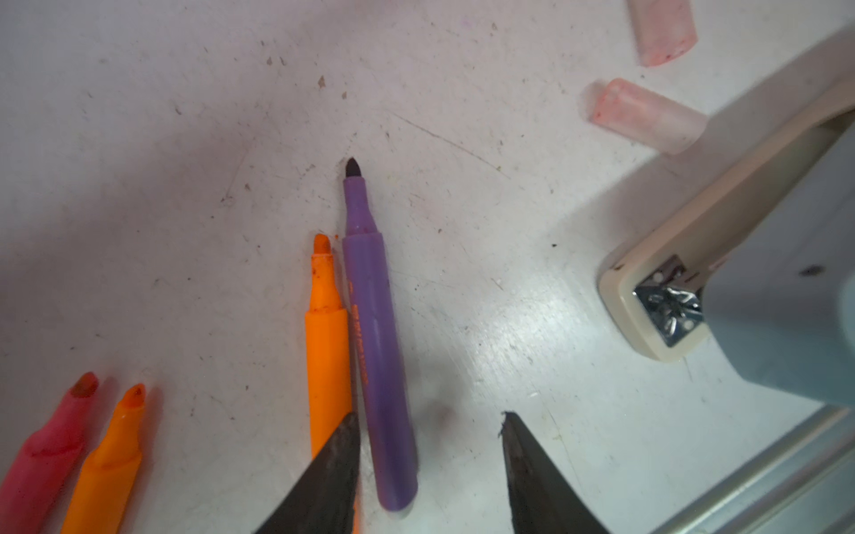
Move the end effector until it points at the stapler — how far in each direction, sideways and vertical? (in metres) Use a full sentence.
To face the stapler head-on, the hand should translate 0.086 m to the right and 0.032 m up.
Please find the distance between the purple pen at 374,352 and the gripper's fingertips. (in metres) Use a full sentence.
Measured from the fingertips, the purple pen at 374,352 is 0.031 m away.
I need to know whether the orange pen at 327,361 is less than 0.1 m from the hand's fingertips.
Yep.
Where's the rail relative to you, gripper frame, all three ways? (in metres) Use a full sentence.
In the end effector's own frame, reaching the rail takes a move of 0.146 m to the right, 0.051 m down and 0.013 m forward.
What forward distance along the gripper's pointing direction separates the fingertips from the stapler? (in metres) Use a full sentence.
The forward offset of the stapler from the gripper's fingertips along the gripper's pointing direction is 0.032 m.
